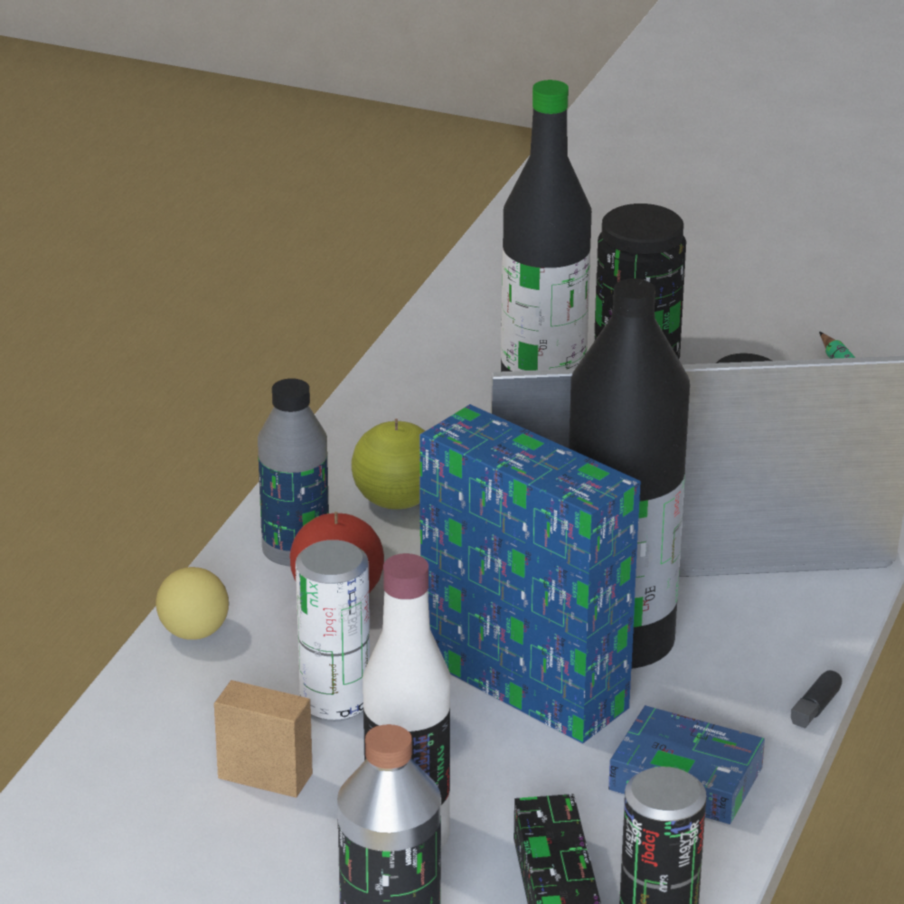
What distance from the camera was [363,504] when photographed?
2319 millimetres

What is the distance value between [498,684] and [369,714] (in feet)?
0.715

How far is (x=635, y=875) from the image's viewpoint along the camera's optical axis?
1815 millimetres

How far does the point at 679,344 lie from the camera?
249.9 centimetres

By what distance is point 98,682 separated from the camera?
2112 mm

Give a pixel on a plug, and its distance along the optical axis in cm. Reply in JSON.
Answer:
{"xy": [816, 698], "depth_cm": 207.1}

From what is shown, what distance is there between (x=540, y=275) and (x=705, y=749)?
0.525 meters

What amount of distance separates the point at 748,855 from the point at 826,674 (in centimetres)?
20.2

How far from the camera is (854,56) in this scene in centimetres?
307.9

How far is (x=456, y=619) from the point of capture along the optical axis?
2088 millimetres

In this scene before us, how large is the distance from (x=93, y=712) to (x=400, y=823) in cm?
37.5

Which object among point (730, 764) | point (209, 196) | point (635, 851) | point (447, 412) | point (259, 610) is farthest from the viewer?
point (209, 196)

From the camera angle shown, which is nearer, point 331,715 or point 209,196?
point 331,715

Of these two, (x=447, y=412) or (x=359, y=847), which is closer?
(x=359, y=847)

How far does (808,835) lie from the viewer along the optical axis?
10.424ft

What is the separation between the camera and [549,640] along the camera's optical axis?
2027 mm

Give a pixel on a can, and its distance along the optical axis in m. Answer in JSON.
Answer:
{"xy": [333, 627], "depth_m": 2.021}

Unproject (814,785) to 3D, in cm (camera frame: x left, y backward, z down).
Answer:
(-26.6, -202.4, 24.4)

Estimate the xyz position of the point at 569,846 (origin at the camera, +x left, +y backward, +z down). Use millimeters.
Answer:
(-81, -1896, 271)
